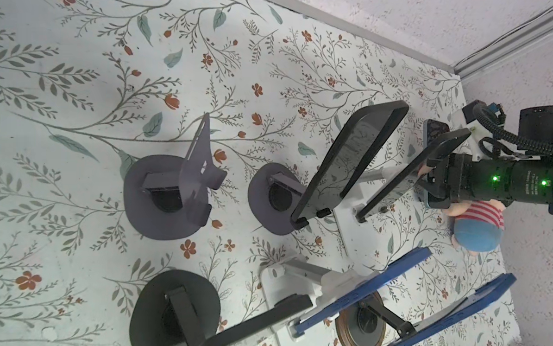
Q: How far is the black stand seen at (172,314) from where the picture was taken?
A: 28.7 centimetres
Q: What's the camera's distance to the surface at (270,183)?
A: 38.9 centimetres
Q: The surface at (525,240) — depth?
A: 69.3 centimetres
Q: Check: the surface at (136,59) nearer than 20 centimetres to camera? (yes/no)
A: No
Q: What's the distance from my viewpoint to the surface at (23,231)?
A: 25.2 centimetres
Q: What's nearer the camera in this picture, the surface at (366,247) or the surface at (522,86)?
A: The surface at (366,247)
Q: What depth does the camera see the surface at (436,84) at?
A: 70.5 centimetres
